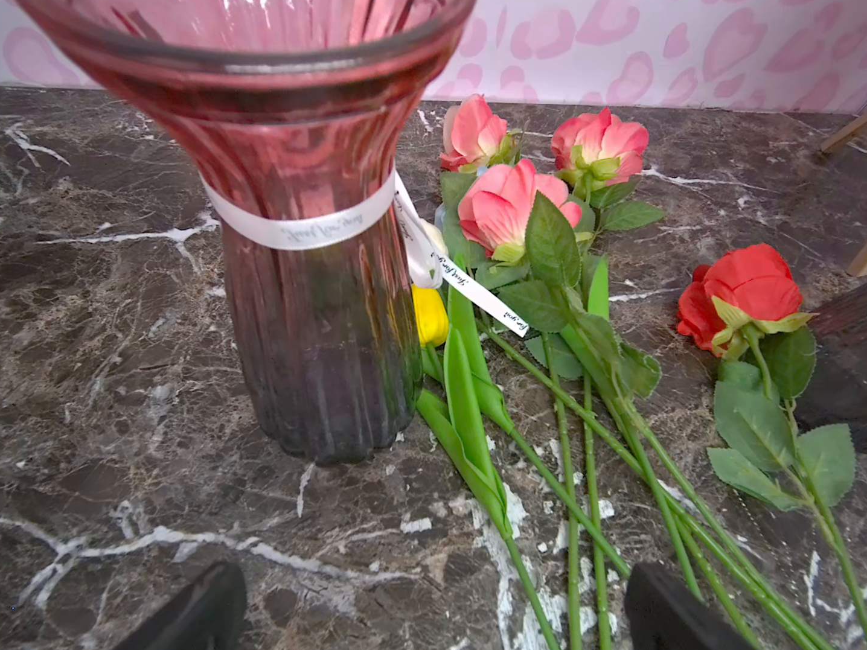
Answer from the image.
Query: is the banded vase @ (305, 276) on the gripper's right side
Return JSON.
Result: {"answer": false}
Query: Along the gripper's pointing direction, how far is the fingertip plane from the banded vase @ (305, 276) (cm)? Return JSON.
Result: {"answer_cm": 6.7}
